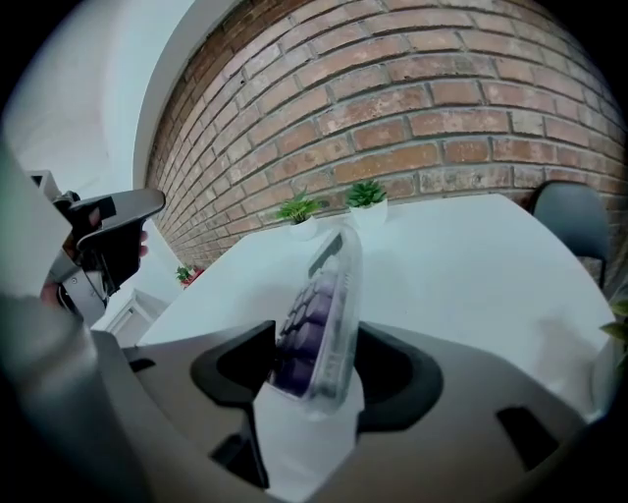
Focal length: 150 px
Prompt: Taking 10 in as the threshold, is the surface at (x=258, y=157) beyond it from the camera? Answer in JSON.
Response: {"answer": true}

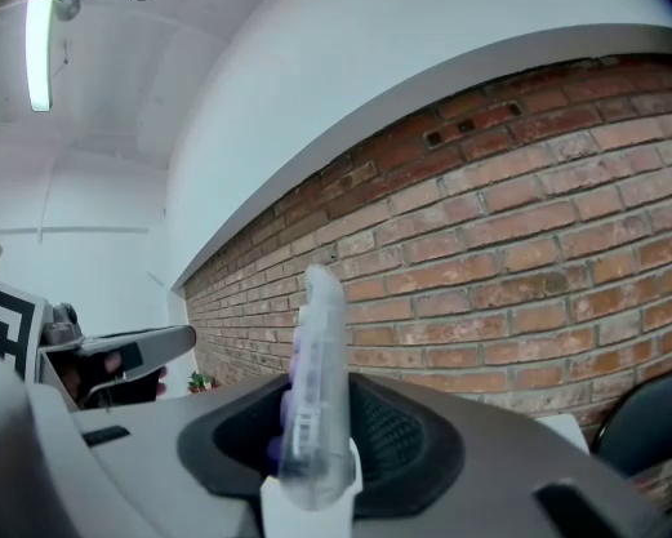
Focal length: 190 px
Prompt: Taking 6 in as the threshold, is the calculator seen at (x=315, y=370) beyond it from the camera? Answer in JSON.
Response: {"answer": false}

